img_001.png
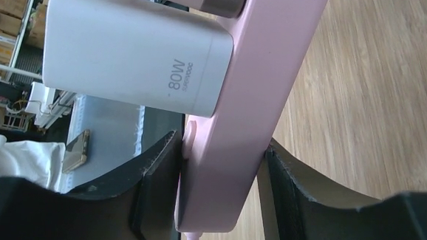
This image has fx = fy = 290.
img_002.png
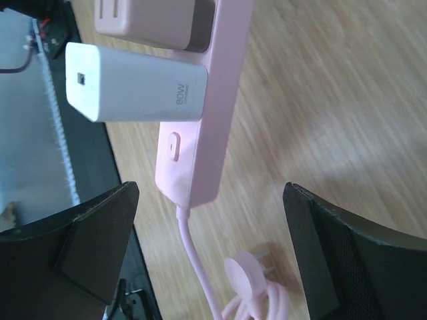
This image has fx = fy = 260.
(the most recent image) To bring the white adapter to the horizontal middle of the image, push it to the right.
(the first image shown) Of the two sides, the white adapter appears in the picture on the left.
